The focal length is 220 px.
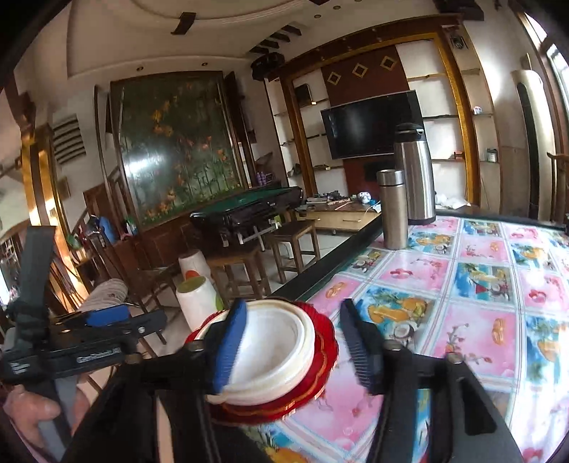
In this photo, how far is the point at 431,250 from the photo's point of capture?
431mm

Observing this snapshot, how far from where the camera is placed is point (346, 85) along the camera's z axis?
88.04 inches

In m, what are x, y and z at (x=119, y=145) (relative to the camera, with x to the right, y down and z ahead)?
(-2.095, -1.128, 2.078)

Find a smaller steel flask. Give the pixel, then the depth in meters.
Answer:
(392,210), 0.461 meters

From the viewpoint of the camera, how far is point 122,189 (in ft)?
7.185

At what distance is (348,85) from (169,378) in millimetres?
2978

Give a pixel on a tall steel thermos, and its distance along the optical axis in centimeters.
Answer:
(415, 178), 56.1 centimeters

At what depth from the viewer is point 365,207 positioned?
2.421 metres

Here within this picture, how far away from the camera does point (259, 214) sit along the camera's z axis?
1.829 metres

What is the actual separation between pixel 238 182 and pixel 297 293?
3.305 m

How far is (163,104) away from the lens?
2.386 meters

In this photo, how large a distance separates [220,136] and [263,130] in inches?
29.73

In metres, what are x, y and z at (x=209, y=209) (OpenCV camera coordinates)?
(-0.766, -0.229, 2.158)

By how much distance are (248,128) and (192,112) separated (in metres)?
1.106

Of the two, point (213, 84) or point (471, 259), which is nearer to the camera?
point (471, 259)

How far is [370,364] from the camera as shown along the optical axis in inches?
2.59

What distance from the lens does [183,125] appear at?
105.68 inches

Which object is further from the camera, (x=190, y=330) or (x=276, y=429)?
(x=190, y=330)

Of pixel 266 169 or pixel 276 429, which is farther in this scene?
pixel 266 169

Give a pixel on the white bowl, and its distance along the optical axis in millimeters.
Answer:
(277,332), 243 millimeters
